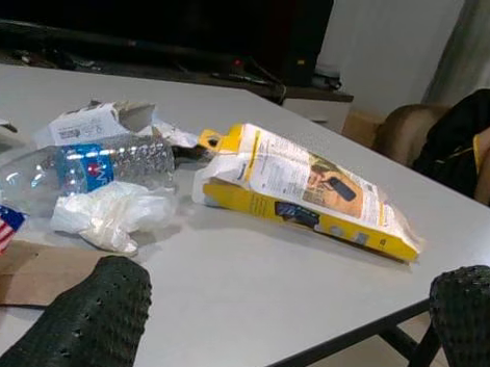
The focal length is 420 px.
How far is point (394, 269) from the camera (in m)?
0.37
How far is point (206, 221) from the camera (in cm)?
36.2
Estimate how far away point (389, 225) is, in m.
0.38
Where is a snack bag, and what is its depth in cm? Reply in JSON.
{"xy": [261, 176], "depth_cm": 36.8}
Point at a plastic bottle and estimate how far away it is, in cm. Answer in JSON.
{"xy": [30, 182], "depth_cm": 29.9}
